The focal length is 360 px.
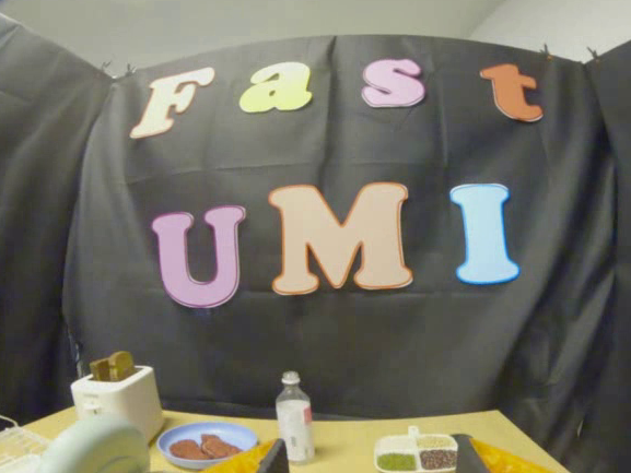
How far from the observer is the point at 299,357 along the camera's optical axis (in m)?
0.890

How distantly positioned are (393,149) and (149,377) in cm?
90.2

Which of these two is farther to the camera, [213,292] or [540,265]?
[213,292]

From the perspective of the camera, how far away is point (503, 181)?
0.882m

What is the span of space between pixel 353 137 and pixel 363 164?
107 millimetres

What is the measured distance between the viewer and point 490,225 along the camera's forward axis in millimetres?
855

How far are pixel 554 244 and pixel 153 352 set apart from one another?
119.0 cm

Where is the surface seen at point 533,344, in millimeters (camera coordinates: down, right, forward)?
(299, 547, 744)

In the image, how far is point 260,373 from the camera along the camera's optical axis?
35.48 inches

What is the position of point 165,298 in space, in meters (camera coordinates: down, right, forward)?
(0.186, -0.446, 0.977)

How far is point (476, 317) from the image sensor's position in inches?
31.73

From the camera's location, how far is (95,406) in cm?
50.1

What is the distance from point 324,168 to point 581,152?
0.765 m

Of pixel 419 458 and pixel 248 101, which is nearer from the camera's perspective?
pixel 419 458

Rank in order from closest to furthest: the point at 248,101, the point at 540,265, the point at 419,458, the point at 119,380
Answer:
the point at 419,458, the point at 119,380, the point at 540,265, the point at 248,101

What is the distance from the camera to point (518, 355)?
0.747 m

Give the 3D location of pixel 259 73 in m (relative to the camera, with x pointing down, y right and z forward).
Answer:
(-0.641, -0.213, 1.094)

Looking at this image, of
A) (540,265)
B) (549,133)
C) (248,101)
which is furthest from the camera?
(248,101)

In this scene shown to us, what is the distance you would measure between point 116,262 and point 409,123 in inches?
39.01

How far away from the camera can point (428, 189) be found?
91.9cm

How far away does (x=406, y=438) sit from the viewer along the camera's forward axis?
55.2 centimetres

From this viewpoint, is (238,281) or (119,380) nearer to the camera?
(119,380)

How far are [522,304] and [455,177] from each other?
1.403 ft
